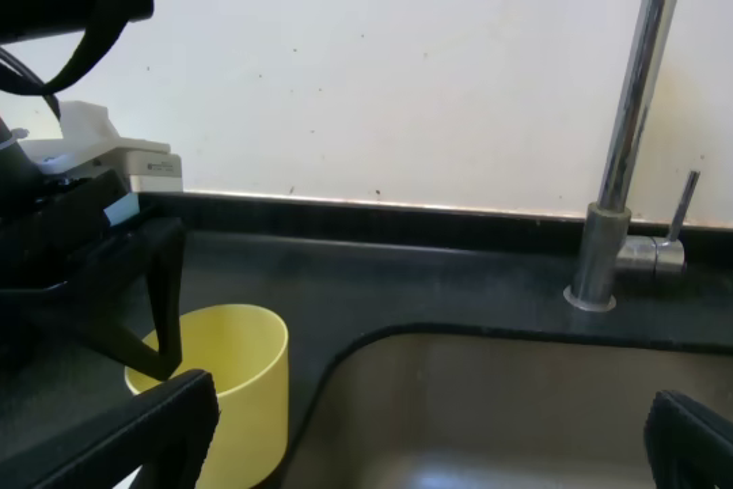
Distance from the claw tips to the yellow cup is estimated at 200 millimetres.
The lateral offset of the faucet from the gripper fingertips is 164 millimetres right.
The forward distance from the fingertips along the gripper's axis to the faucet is 288 millimetres.
